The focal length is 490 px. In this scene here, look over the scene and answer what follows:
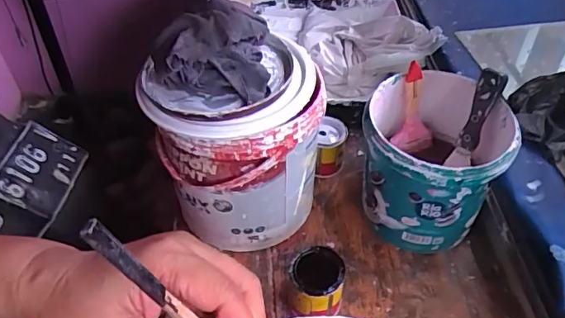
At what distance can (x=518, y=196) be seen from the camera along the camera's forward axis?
0.561 meters

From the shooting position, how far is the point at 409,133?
0.609 metres

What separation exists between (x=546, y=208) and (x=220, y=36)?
422 millimetres

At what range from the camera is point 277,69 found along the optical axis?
510 mm

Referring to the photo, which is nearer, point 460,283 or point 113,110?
point 460,283

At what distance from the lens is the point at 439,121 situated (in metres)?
0.630

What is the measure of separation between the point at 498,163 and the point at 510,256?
0.461 ft

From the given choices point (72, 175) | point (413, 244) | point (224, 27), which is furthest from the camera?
point (72, 175)

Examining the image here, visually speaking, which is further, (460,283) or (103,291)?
(460,283)

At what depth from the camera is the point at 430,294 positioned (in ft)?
1.837

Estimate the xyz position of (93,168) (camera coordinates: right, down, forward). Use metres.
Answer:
(-0.510, 0.022, 1.378)

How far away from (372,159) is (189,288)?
31.7cm

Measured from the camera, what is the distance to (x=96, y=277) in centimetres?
27.4

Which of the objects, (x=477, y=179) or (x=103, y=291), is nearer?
(x=103, y=291)

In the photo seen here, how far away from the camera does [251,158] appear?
0.480 metres

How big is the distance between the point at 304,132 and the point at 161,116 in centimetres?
13.8

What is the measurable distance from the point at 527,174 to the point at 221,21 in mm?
421

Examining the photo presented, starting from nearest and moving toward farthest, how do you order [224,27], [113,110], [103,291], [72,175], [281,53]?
[103,291] → [224,27] → [281,53] → [72,175] → [113,110]

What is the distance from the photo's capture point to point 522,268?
1.781 ft

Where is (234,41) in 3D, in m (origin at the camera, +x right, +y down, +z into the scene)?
(-0.046, -0.113, 0.469)

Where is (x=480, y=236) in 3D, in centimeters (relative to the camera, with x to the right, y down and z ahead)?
(24.7, 9.6, 60.5)

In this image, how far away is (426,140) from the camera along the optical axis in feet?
2.053

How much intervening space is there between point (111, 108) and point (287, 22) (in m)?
0.795
